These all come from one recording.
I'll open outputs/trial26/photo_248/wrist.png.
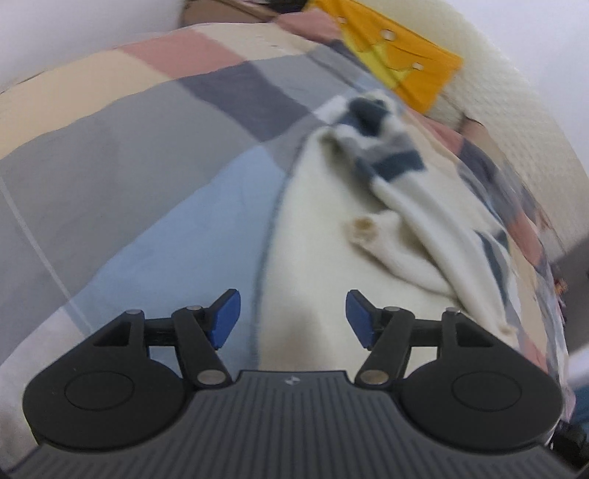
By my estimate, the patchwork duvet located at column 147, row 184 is 9 inches from the camera.
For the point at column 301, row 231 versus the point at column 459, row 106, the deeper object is the point at column 459, row 106.
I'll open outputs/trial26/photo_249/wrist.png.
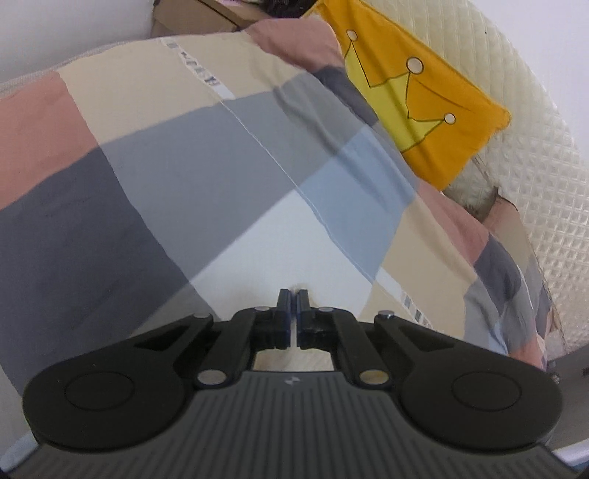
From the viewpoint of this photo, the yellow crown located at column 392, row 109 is 24 inches away.
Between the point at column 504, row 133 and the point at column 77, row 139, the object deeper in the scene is the point at column 504, row 133.
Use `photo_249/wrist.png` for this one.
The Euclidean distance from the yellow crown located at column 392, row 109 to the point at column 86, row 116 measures 25 inches.
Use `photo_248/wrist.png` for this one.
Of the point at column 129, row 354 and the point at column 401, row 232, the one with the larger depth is the point at column 401, row 232.
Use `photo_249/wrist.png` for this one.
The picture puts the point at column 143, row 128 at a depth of 10 inches.
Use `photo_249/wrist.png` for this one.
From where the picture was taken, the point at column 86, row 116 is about 8 inches away.
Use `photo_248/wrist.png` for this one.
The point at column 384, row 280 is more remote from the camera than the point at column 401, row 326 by 7 inches.
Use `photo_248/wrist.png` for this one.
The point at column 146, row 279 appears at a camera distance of 7 inches.
